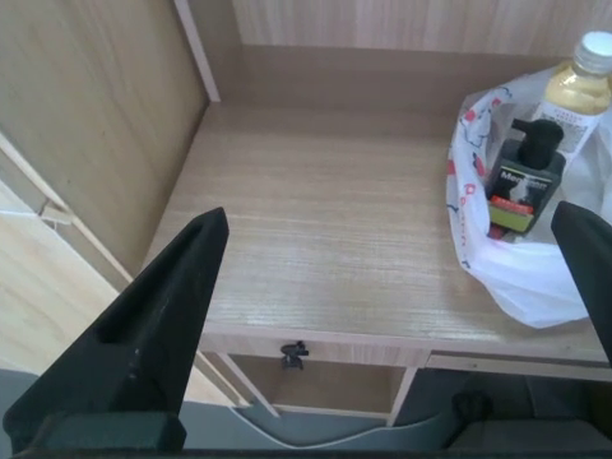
In this photo, which way must the bottle travel vertically to reach the bag at <520, 268>: up or down?
(a) down (b) up
Answer: a
Would a finger opening of 10 centimeters be too small for the bottle?
(a) Yes (b) No
Answer: b
In this wrist photo, which way must the bag at <520, 268> be shifted sideways to sit at the horizontal centre?
(a) left (b) right
Answer: a
